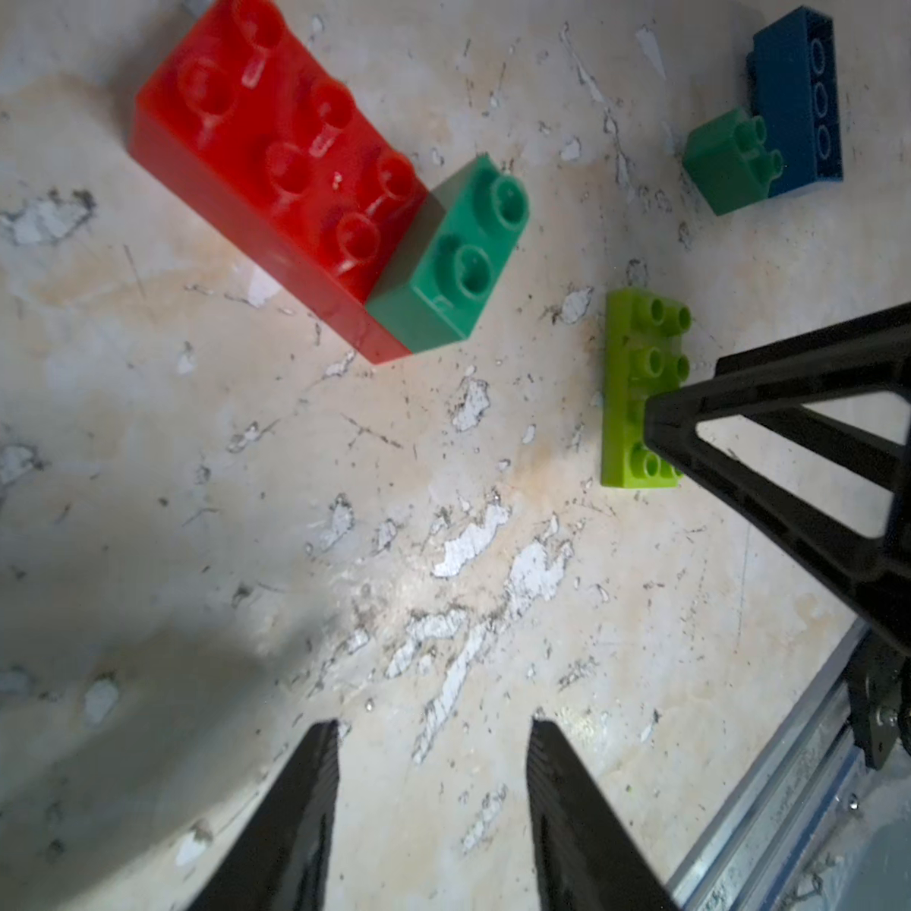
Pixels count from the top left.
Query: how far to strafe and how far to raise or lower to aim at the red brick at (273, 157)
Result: 0.030m left, 0.092m up.
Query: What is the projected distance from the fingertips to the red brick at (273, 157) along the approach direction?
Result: 0.043m.
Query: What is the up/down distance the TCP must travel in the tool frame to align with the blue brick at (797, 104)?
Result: 0.117m up.
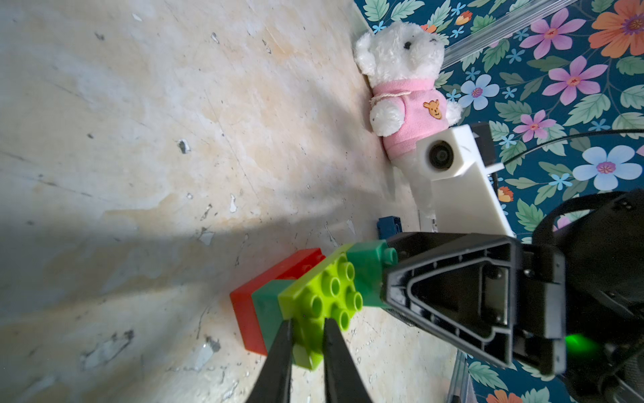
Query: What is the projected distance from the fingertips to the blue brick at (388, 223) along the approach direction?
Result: 0.171m.
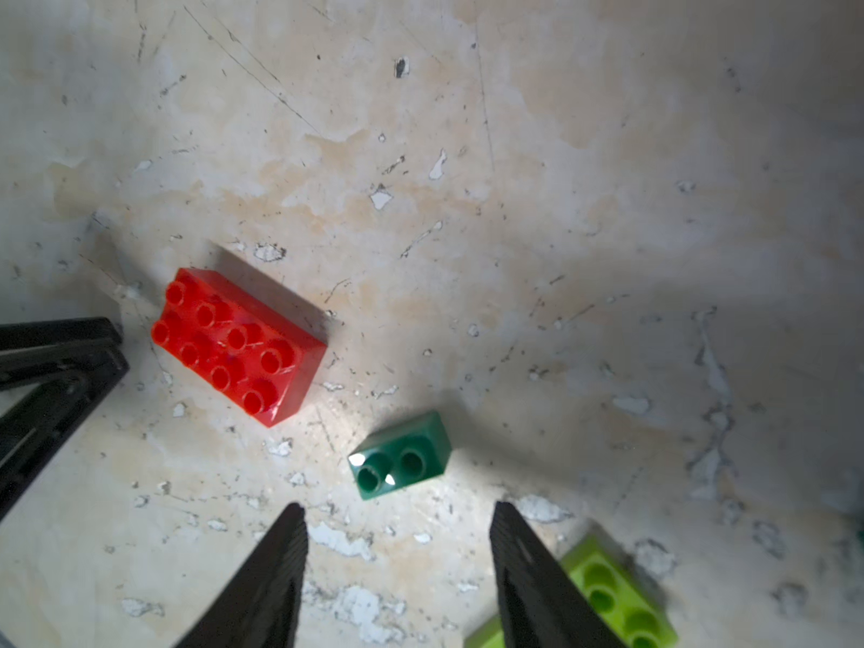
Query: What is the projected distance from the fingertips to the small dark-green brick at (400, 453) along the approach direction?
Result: 0.024m.
